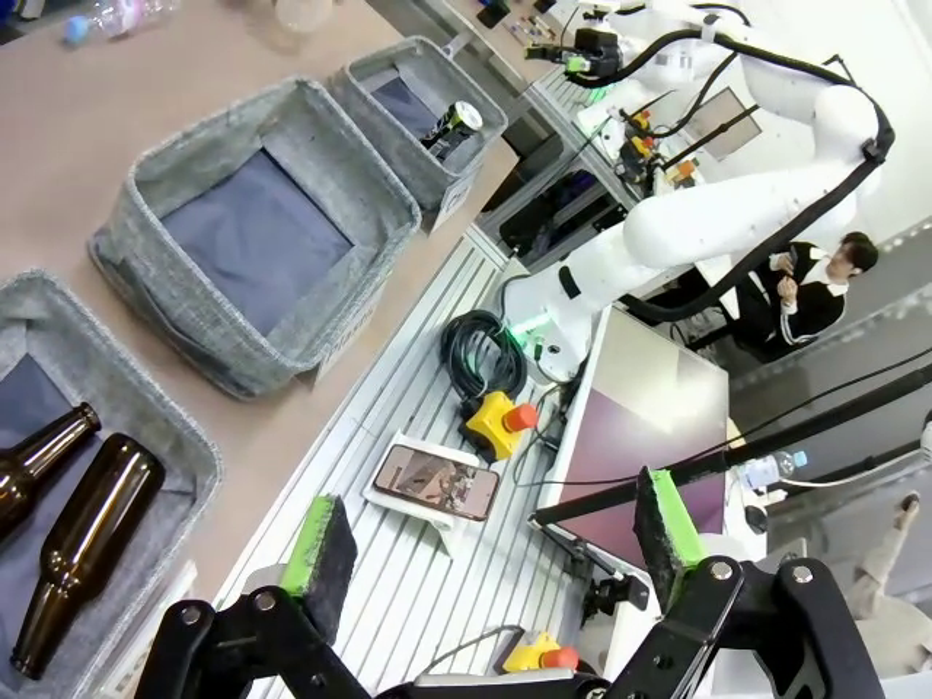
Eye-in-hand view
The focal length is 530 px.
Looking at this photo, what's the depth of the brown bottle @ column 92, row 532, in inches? 10.8 in, roughly.
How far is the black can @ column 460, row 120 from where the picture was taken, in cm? Estimated at 68.1 cm.
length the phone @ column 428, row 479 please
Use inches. Approximately 5.8 in.
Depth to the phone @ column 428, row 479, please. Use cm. Around 64.5 cm.
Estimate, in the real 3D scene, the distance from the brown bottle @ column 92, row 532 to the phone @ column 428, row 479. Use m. Around 0.424 m.
